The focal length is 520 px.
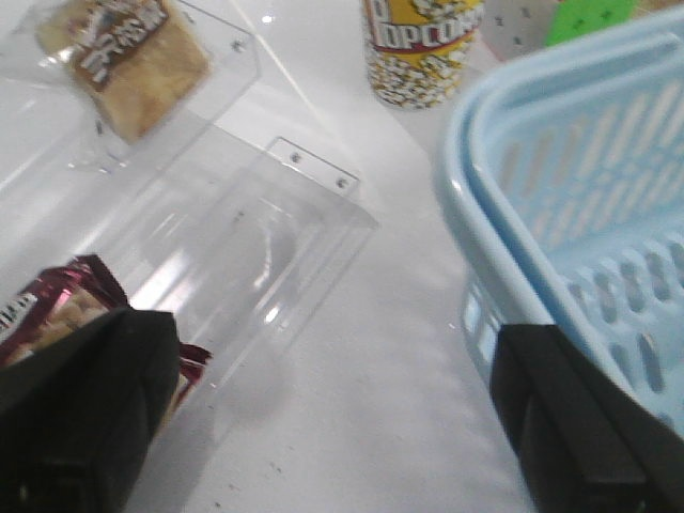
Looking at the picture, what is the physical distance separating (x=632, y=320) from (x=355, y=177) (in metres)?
0.228

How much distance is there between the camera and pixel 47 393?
7.7 centimetres

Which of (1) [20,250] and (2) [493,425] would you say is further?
(1) [20,250]

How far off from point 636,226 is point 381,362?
0.703ft

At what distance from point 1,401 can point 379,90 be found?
43.5cm

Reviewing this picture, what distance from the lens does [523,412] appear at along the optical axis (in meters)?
0.091

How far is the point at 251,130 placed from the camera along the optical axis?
46.7 cm

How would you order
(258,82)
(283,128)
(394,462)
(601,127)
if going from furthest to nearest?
(258,82), (283,128), (394,462), (601,127)

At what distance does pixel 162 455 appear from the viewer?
33.1 cm

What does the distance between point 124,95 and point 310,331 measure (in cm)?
19.3

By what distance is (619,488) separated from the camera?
6.7 cm

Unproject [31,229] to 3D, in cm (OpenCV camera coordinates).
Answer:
(-24.6, -0.3, 41.8)

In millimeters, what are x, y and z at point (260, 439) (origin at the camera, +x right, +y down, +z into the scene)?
(-53, 132, 335)

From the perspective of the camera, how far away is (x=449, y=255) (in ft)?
1.307

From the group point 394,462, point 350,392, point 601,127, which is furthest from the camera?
point 350,392

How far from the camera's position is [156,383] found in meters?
0.093

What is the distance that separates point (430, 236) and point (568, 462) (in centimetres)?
33.8

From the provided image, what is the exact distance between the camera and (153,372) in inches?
3.60

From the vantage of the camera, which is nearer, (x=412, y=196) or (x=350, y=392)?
(x=350, y=392)

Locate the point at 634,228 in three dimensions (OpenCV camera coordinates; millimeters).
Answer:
(215, -3, 389)

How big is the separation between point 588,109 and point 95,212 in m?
0.364

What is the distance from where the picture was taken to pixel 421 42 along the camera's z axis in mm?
402

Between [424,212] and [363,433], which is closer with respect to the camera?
[363,433]
